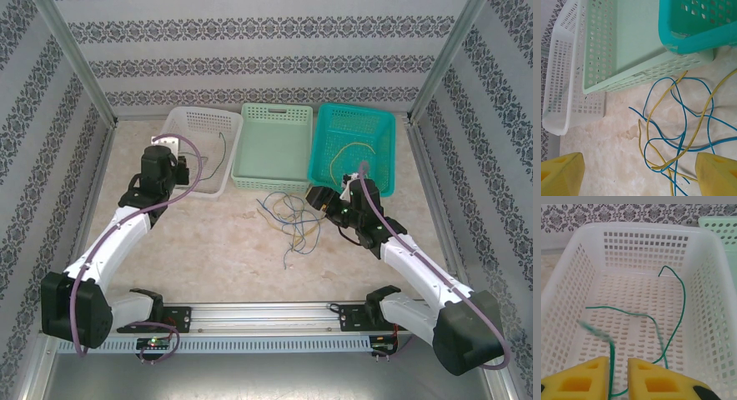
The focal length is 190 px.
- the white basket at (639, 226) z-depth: 0.352 meters
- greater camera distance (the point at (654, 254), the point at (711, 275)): the point at (654, 254)
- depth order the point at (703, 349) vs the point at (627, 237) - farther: the point at (627, 237)
